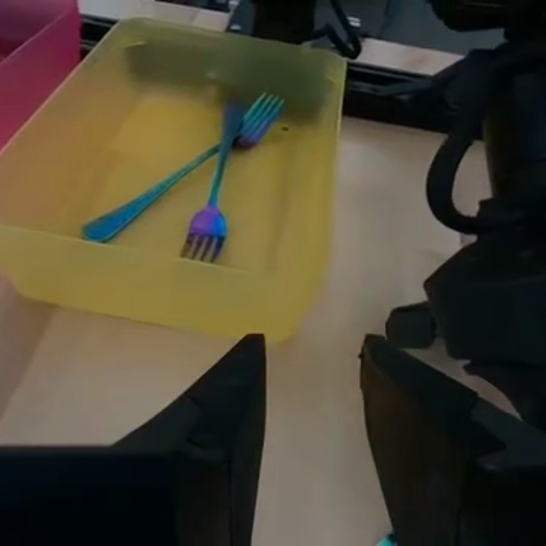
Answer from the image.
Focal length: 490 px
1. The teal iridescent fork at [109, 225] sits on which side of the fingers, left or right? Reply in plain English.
Should be left.
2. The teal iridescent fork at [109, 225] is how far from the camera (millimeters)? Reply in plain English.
The depth is 326 mm.
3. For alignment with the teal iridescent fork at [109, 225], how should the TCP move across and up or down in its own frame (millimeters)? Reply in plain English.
It's 123 mm to the left and 23 mm down.
